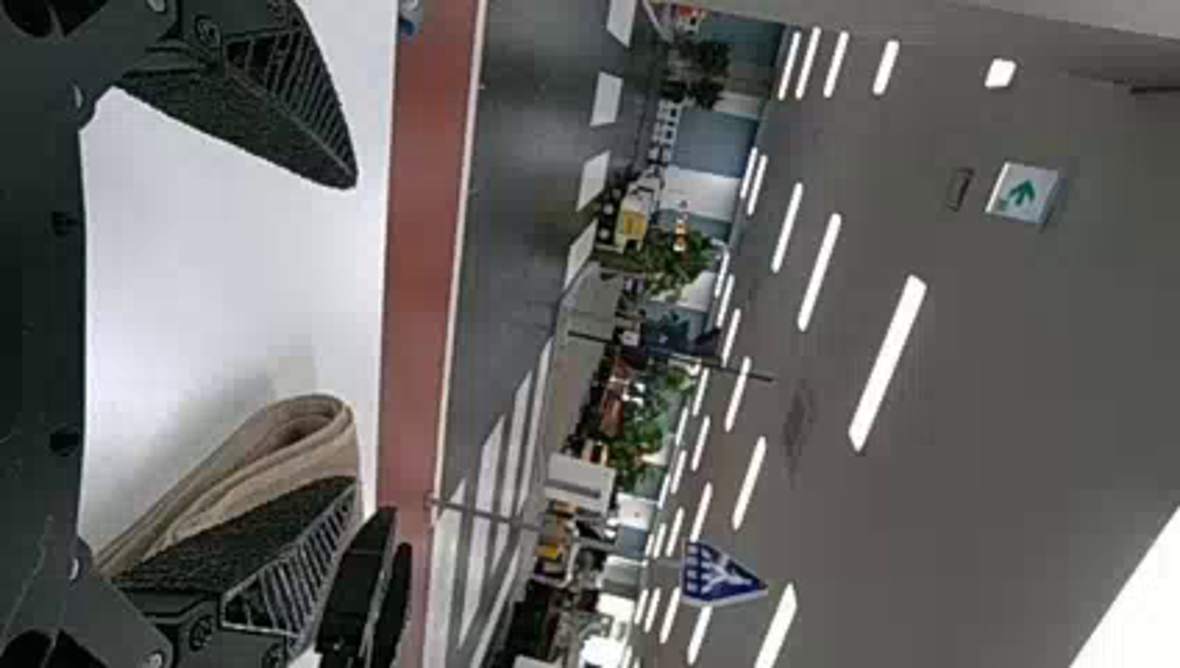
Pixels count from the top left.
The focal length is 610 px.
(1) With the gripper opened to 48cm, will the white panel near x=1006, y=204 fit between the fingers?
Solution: yes
